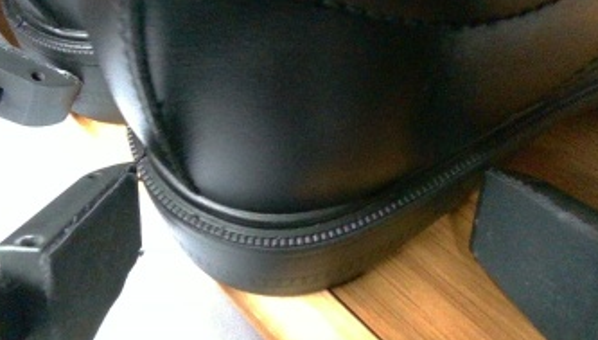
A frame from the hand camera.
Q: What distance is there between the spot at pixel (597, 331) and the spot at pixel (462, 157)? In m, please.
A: roughly 0.040 metres
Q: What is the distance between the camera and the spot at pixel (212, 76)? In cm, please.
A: 6.0 centimetres.
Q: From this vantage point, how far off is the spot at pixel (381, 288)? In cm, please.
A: Around 11.3 centimetres.
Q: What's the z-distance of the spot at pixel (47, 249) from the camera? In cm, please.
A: That's 5.7 centimetres.
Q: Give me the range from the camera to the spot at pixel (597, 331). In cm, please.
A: About 6.6 centimetres.
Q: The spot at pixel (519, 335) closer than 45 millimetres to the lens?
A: No
